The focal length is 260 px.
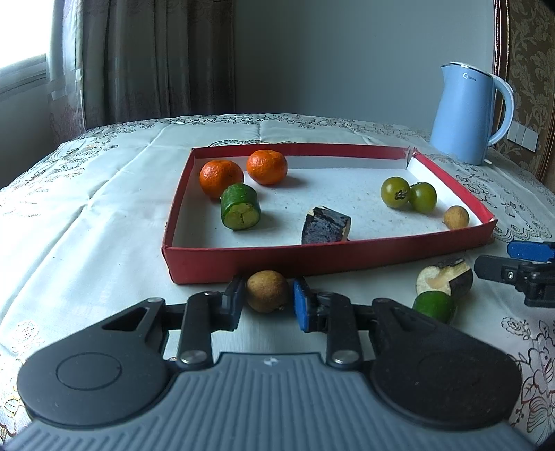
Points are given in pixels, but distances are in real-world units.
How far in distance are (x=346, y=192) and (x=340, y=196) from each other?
0.014m

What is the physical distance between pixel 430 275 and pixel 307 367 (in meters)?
0.139

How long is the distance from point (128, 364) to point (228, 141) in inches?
16.25

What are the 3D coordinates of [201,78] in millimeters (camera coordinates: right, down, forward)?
(-327, -666, 1050)

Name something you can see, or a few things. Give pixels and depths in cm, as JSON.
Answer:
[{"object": "small round brown longan-like fruit", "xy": [267, 290], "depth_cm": 14.3}, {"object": "shallow red cardboard tray", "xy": [312, 258], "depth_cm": 16.6}, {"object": "pale embroidered tablecloth", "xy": [87, 226], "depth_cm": 21.6}, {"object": "green cucumber-like chunk", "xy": [240, 212], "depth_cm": 20.6}, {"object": "matching brown fruit", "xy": [456, 218], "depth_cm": 22.1}, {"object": "dark wedge", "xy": [326, 229], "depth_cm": 17.8}]

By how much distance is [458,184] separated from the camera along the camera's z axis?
258 millimetres

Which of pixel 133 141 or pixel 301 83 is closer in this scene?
pixel 133 141

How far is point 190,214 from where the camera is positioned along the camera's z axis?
0.233 metres

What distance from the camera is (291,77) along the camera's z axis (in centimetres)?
110.6

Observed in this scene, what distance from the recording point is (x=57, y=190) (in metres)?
0.276

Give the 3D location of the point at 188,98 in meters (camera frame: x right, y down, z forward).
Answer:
(-0.330, -0.486, 0.909)

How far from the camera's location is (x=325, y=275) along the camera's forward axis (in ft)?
0.595

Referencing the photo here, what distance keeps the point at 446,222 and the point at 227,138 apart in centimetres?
36.9

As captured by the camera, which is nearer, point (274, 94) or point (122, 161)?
point (122, 161)

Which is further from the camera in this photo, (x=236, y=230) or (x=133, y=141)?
(x=133, y=141)

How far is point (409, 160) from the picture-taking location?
0.351 meters

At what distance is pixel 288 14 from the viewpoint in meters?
0.936

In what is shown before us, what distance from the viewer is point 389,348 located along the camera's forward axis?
0.059 m
